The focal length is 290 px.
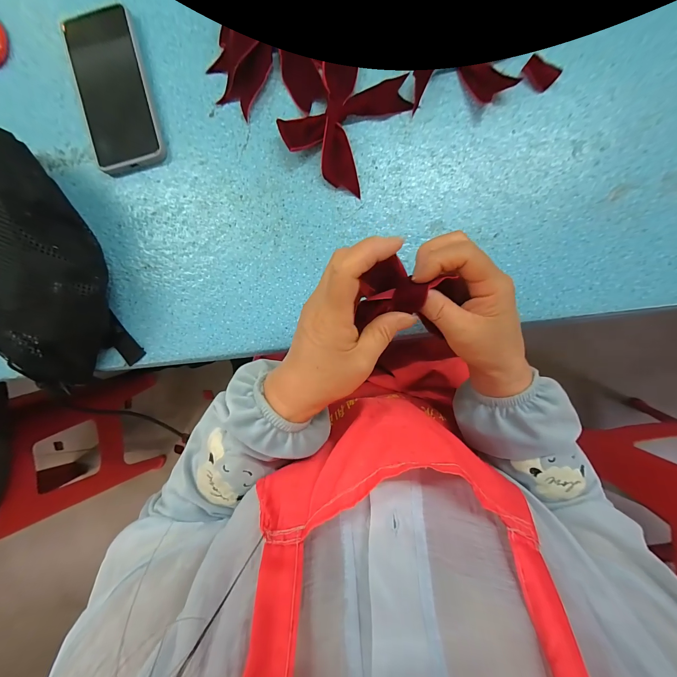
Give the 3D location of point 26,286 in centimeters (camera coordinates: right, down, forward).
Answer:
(-28.0, -4.7, 26.3)

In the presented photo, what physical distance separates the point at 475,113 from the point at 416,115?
61 mm

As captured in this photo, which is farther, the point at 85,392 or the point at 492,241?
the point at 85,392

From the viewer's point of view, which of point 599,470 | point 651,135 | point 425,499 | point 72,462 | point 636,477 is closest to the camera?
point 425,499

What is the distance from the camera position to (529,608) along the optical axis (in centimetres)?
15.9

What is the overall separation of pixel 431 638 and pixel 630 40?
20.88 inches

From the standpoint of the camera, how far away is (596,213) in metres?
0.30

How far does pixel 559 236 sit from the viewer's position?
304mm

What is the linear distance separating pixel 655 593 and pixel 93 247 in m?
0.53

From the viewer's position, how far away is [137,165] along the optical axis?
1.070 ft

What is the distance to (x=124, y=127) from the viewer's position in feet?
1.06

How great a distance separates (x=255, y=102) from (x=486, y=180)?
0.855ft

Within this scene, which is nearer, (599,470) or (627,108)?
(627,108)

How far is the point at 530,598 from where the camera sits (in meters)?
0.16

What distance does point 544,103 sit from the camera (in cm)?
30.1

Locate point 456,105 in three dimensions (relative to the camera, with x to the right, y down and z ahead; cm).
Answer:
(12.4, -24.3, 30.6)

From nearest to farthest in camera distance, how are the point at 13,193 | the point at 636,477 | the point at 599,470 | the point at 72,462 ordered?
the point at 13,193
the point at 636,477
the point at 599,470
the point at 72,462

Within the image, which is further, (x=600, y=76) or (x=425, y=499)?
(x=600, y=76)

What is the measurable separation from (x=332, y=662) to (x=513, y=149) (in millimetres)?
431

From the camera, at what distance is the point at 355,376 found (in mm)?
217

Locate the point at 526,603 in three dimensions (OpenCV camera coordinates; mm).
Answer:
(103, 145, 160)

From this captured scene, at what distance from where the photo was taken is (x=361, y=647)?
14.5 cm

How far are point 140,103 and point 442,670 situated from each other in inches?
20.70
